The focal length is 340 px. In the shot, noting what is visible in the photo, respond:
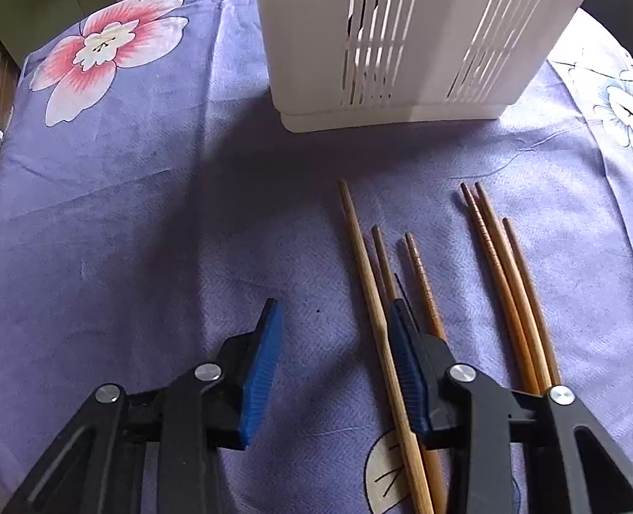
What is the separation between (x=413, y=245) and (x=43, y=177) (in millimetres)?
225

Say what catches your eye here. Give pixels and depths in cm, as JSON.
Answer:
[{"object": "chopsticks", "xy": [497, 273], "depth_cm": 14.1}, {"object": "utensil holder", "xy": [425, 3], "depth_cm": 9.0}, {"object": "tablecloth", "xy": [144, 218], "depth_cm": 15.2}]

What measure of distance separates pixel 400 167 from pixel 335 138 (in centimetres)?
3.6

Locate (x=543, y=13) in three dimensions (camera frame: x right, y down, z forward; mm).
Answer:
(92, -97, 87)

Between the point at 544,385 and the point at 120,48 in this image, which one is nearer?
the point at 544,385

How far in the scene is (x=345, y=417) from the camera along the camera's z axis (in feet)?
0.42

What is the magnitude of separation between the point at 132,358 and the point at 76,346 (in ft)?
0.12

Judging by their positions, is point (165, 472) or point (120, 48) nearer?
point (165, 472)

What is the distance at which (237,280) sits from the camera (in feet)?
0.47

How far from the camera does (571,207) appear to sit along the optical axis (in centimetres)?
15.3

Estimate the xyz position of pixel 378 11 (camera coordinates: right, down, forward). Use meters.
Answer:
(0.021, -0.085, 0.094)

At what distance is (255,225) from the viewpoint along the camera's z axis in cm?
15.0

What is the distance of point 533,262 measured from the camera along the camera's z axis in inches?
5.69

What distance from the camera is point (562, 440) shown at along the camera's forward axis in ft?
0.17

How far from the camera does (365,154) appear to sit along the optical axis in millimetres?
161

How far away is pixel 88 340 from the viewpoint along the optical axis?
0.14 m

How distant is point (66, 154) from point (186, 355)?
151 mm

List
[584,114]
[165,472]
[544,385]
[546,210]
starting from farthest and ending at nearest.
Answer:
[584,114] > [546,210] > [544,385] > [165,472]
